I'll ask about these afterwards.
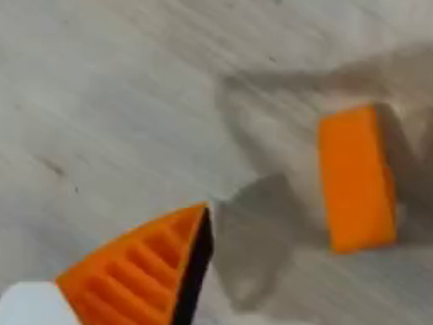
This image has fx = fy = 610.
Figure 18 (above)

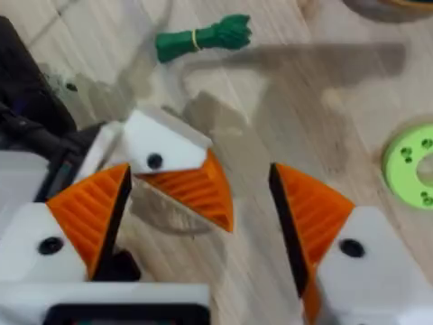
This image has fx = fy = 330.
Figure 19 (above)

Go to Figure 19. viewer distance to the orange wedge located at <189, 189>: 21.1 cm
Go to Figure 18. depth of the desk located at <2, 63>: 30.4 cm
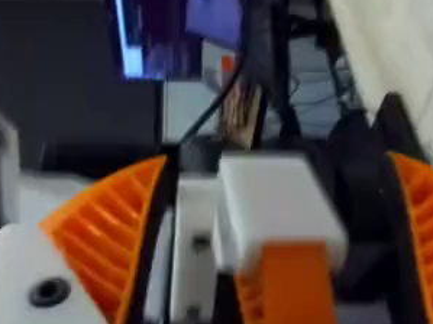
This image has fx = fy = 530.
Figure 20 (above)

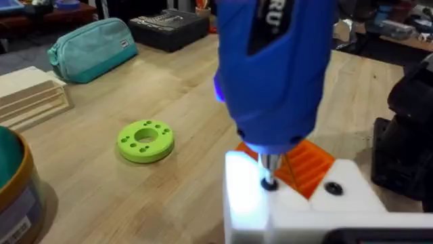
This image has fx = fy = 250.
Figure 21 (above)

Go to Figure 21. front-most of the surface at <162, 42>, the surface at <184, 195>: The surface at <184, 195>
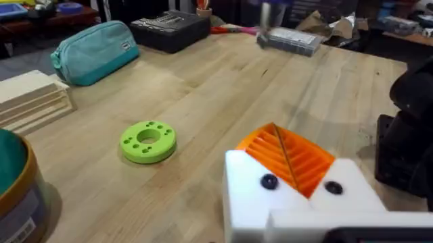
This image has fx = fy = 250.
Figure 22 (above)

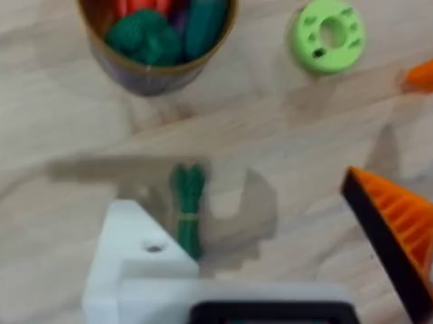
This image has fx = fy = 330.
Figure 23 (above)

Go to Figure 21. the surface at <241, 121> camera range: 12.2 cm
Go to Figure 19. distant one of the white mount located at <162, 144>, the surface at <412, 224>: The surface at <412, 224>
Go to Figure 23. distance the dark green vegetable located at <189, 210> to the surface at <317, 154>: 17.8 cm
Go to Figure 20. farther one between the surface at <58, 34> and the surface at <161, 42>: The surface at <58, 34>
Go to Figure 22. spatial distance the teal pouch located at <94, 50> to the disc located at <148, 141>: 29.2 cm
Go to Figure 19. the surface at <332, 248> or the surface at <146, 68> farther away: The surface at <146, 68>
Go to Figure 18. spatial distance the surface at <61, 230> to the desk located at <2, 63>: 8.0 cm
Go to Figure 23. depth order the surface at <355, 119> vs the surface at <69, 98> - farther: The surface at <355, 119>
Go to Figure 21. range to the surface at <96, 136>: 41.5 cm
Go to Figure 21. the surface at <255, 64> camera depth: 10.2 cm
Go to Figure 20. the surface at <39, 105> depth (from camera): 279.2 cm
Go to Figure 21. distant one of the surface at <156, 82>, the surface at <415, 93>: The surface at <156, 82>
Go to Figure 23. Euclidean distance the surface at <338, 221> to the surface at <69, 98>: 34.3 cm
